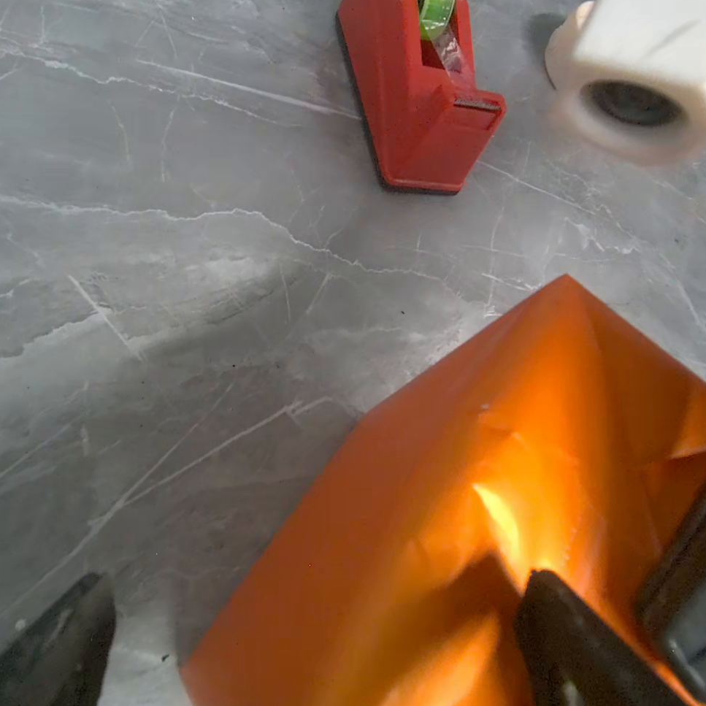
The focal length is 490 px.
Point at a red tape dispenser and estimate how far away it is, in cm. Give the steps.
Pixel: (404, 14)
Endpoints: (352, 76), (471, 42)
Size in pixels = √((471 - 352)² + (76 - 42)²) = 124 px
Actual size ≈ 8.0 cm
Distance from the camera = focal length · actual size / size in pixels = 490 · 8.0 / 124 = 31.6 cm
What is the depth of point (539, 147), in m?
0.399
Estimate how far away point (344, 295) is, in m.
0.272
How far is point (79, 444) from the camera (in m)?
0.198
